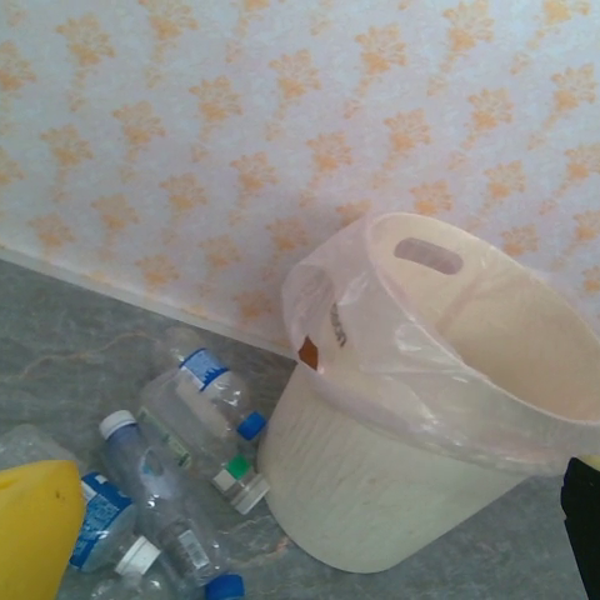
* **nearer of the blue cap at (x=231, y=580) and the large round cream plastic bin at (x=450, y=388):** The large round cream plastic bin.
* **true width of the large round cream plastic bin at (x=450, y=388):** 36.4 cm.
